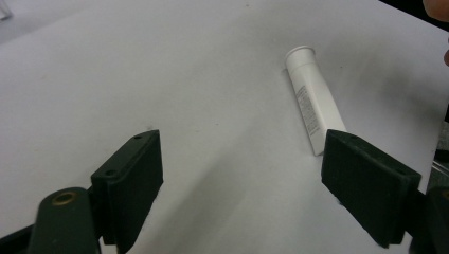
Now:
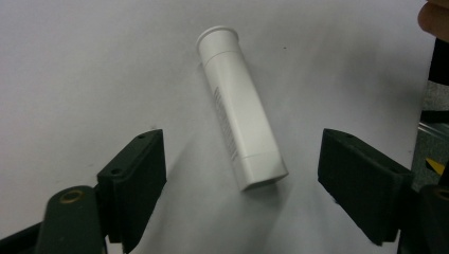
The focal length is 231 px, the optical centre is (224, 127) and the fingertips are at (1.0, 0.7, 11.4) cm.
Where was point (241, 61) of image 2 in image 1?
[318, 70]
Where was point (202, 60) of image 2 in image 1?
[288, 68]
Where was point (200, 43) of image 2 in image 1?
[288, 56]
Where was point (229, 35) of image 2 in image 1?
[310, 52]
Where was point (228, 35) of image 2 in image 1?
[309, 52]
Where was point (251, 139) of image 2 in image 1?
[329, 120]
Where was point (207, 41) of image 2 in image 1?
[294, 55]
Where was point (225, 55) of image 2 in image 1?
[308, 66]
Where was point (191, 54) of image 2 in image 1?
[275, 62]
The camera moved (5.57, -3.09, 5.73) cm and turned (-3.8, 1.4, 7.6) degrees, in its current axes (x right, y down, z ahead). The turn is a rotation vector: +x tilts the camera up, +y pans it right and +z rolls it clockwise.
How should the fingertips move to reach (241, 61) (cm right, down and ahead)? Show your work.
Match in image 1: (318, 70)
Lens distortion: small
With the camera's turn undone = (318, 70) rotated by (3.8, -1.4, -7.6) degrees = (304, 42)
Shift in x = 304 - 241 = 63 px
Pixels from centre = 304 - 224 = 80 px
Depth = (focal length · move right - pixels from centre · move ahead) / shift = (231 · 5.57 - 80 · 5.73) / 63 = (1286.67 - 458.4) / 63 = 828.27 / 63 = 13.1 cm
Right of the camera = (x - centre x) · depth / focal length = (241 - 224) · 13.1 / 231 = 1.0 cm
Down from the camera = (y - centre y) · depth / focal length = (61 - 127) · 13.1 / 231 = -3.7 cm
From the fingertips = (right, down, depth) - fingertips = (1.0, -3.7, 13.1) - (1.0, 0.7, 11.4) = (0.0, -4.4, 1.7) cm
Would closing now pinch that exact spot? no
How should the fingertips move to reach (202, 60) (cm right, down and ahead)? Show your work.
Match in image 1: (288, 68)
Lens distortion: small
With the camera's turn undone = (288, 68) rotated by (3.8, -1.4, -7.6) degrees = (274, 44)
Shift in x = 274 - 202 = 72 px
Pixels from centre = 274 - 224 = 50 px
Depth = (focal length · move right - pixels from centre · move ahead) / shift = (231 · 5.57 - 50 · 5.73) / 72 = (1286.67 - 286.5) / 72 = 1000.17 / 72 = 13.9 cm
Right of the camera = (x - centre x) · depth / focal length = (202 - 224) · 13.9 / 231 = -1.3 cm
Down from the camera = (y - centre y) · depth / focal length = (60 - 127) · 13.9 / 231 = -4.0 cm
From the fingertips = (right, down, depth) - fingertips = (-1.3, -4.0, 13.9) - (1.0, 0.7, 11.4) = (-2.3, -4.7, 2.5) cm
Would closing now pinch that exact spot? no
